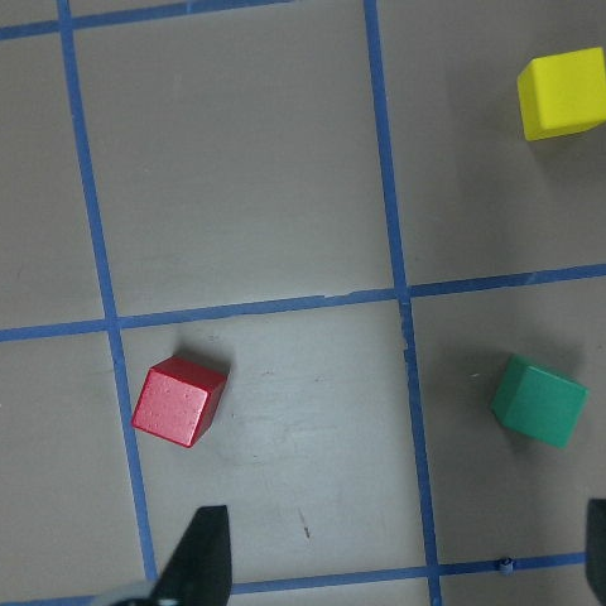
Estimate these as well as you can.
From where the picture was taken, the red block is about 17 inches away.
I need to move sideways to line up with the red block, and the move is 6 inches to the left.
